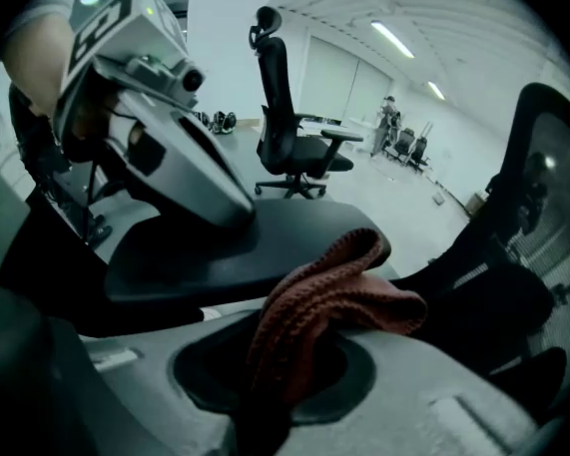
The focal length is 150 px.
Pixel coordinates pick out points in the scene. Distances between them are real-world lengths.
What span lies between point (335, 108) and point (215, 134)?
3.175m

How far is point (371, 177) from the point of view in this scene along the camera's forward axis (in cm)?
259.8

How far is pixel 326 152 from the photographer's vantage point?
743 mm

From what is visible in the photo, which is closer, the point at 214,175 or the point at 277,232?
the point at 214,175

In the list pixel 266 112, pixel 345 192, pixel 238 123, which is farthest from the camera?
pixel 238 123

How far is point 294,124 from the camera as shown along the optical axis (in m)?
0.657

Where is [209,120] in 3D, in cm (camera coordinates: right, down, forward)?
(-138.9, -203.2, 230.7)

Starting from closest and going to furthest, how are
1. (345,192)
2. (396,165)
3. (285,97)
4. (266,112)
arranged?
(285,97) < (266,112) < (345,192) < (396,165)

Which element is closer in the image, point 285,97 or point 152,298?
point 152,298

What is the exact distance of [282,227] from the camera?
0.115 metres

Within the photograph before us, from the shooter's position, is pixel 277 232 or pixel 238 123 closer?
pixel 277 232

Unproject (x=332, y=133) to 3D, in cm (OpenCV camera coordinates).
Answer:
(22.8, -44.8, 63.8)

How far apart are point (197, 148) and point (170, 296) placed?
0.082 metres

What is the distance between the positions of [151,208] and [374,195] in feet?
9.225

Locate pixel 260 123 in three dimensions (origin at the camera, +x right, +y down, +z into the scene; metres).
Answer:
(-0.522, -2.285, 2.906)

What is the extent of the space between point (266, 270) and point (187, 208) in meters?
0.056

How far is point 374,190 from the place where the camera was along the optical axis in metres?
2.283

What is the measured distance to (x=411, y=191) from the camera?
2.668 meters

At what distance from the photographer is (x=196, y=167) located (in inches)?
2.39

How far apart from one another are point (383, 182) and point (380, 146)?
4.949 ft

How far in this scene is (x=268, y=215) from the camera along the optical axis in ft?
0.397

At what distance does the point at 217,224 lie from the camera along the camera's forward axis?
0.081 m

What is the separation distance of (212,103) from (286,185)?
8.848 feet
